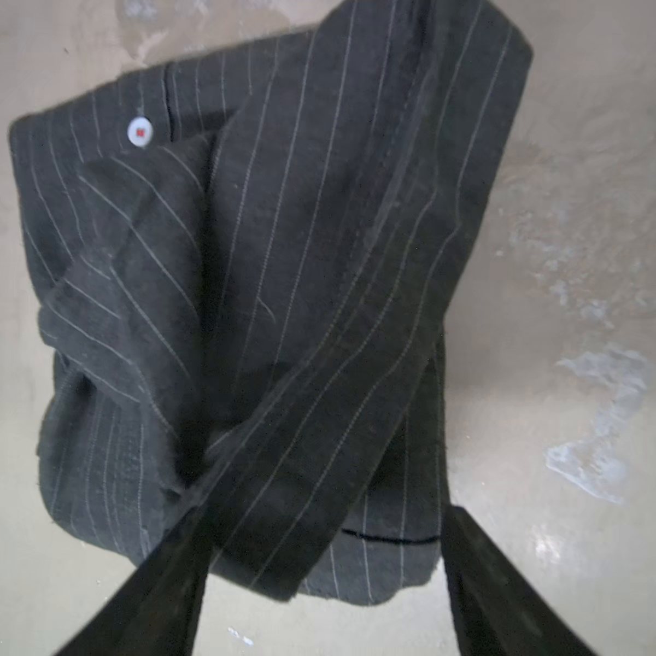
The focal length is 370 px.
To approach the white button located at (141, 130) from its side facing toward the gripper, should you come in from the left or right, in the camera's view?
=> Right.
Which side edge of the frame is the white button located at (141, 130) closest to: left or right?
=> Left.
